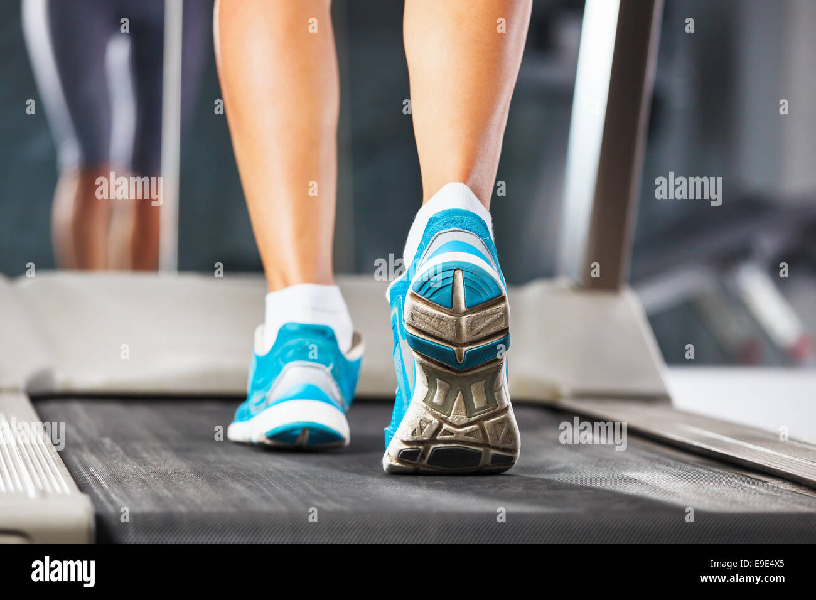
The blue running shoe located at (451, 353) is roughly 3.4 inches across.
